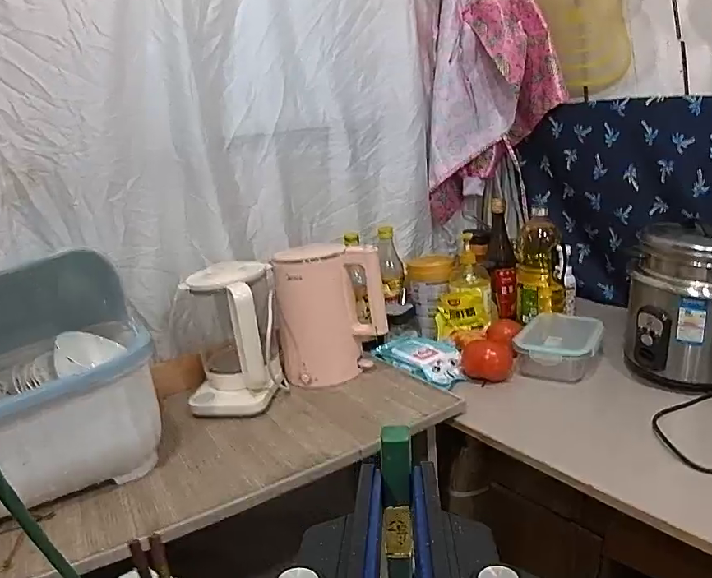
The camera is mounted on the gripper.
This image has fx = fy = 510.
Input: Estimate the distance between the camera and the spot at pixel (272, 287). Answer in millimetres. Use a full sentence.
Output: In this image, the depth of the spot at pixel (272, 287) is roughly 883 millimetres.
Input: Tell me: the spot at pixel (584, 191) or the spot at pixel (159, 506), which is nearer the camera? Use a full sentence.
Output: In the comparison between the spot at pixel (584, 191) and the spot at pixel (159, 506), the closer to the camera is the spot at pixel (159, 506).
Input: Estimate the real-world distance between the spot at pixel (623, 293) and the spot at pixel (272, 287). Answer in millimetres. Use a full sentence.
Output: The spot at pixel (623, 293) and the spot at pixel (272, 287) are 866 millimetres apart.
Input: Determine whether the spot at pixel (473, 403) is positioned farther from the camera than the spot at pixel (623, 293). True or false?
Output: false
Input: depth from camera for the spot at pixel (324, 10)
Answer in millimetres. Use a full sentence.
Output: The distance between the lens and the spot at pixel (324, 10) is 991 millimetres.
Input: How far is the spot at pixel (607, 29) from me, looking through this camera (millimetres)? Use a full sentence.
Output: The distance between the lens and the spot at pixel (607, 29) is 1058 millimetres.
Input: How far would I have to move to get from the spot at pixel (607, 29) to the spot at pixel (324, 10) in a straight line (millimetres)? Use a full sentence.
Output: The segment joining the spot at pixel (607, 29) and the spot at pixel (324, 10) has a length of 693 millimetres.
